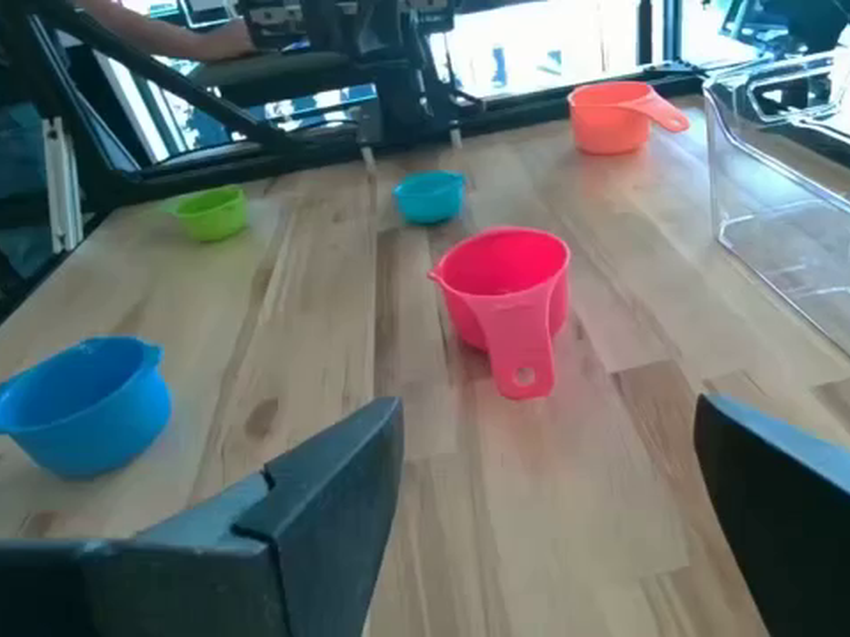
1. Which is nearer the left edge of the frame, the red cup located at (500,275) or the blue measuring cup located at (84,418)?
the blue measuring cup
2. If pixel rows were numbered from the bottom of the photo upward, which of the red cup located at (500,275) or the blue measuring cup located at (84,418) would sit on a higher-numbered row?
the red cup
